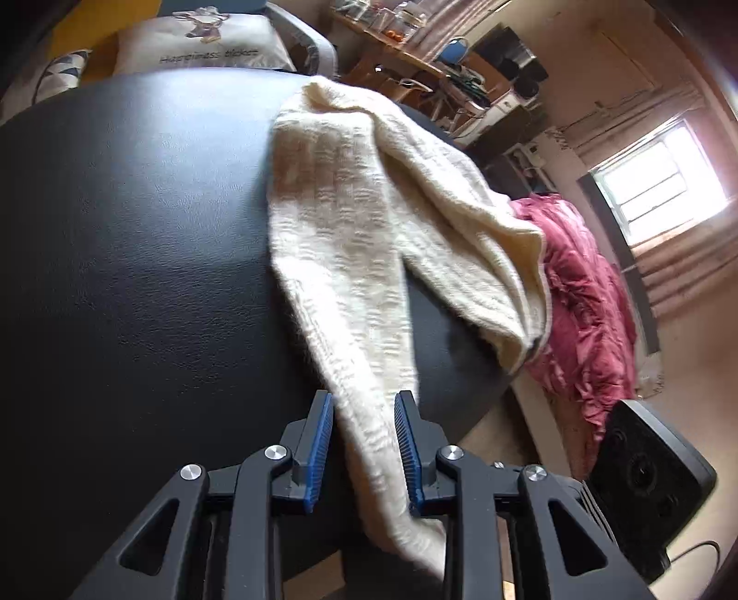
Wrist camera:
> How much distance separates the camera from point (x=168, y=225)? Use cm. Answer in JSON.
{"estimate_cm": 15.2}
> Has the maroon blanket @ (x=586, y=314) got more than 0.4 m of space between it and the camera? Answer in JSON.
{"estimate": true}
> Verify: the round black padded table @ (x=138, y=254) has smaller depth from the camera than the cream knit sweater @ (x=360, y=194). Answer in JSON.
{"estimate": true}
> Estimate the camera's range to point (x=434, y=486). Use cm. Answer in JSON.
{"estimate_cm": 6.5}
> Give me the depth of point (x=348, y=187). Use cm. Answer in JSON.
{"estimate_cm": 21.8}
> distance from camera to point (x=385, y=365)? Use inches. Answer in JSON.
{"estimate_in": 7.7}
